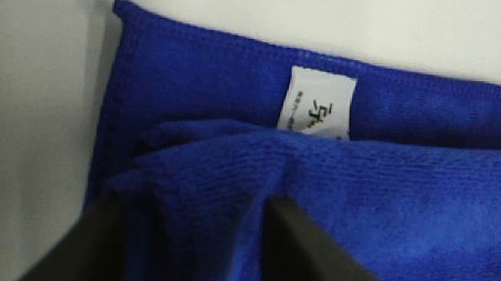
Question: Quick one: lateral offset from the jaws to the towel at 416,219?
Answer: 6.7 cm right.

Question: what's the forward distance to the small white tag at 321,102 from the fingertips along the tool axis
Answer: 5.5 cm.

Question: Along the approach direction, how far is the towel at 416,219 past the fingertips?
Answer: 3.6 cm.

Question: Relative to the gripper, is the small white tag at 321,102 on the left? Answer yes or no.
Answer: No.

